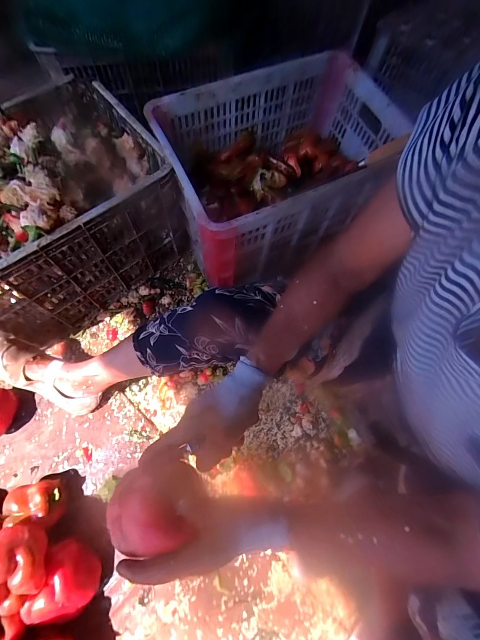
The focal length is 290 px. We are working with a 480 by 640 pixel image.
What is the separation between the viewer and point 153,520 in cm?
29.3

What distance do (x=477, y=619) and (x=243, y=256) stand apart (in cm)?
62.3

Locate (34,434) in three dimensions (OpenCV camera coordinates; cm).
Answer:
(-45.3, 25.2, 65.2)

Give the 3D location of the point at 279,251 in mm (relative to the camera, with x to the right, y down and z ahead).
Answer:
(96, -167, 722)

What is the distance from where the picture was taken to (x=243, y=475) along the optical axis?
635 mm

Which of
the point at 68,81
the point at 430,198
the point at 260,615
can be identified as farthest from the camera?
the point at 68,81

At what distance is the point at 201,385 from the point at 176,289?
0.271 meters

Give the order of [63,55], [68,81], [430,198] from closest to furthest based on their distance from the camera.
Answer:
[430,198]
[68,81]
[63,55]

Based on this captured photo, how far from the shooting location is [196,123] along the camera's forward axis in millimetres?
709

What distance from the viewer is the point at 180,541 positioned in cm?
29.3

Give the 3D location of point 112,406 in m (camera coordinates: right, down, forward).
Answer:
(-0.293, 0.200, 0.680)

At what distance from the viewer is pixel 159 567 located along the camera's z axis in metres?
0.283

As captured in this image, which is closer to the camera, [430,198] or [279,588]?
[430,198]

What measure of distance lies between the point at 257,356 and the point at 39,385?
19.95 inches

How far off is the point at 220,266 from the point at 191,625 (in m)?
0.707

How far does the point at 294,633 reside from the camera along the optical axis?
21.86 inches

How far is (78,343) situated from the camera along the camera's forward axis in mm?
740

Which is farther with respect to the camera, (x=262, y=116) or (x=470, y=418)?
(x=262, y=116)

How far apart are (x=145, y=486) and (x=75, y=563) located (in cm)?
39.4

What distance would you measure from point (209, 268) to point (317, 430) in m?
0.463

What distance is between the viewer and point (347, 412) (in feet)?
2.270

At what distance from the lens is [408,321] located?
1.078 ft
